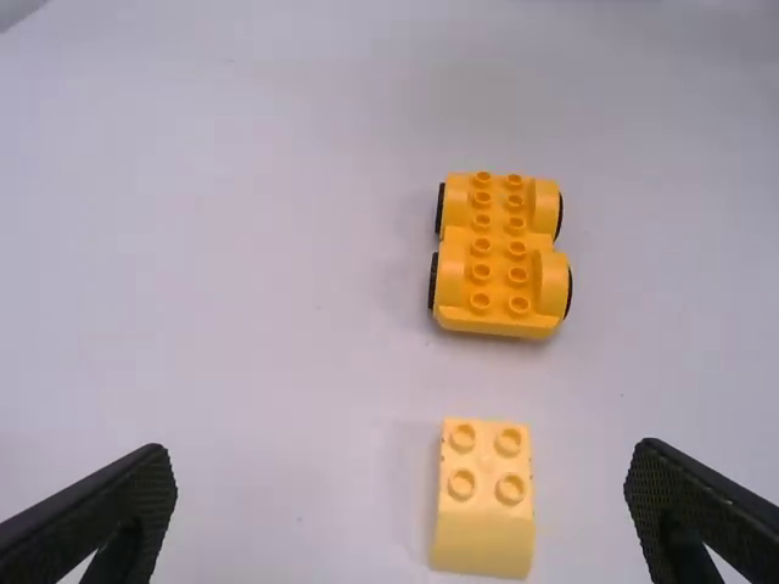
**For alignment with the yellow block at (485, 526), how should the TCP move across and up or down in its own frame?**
The gripper should go 1.1 inches right and 2.4 inches down.

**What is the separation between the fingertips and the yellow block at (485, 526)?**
Close to 2.9 inches.

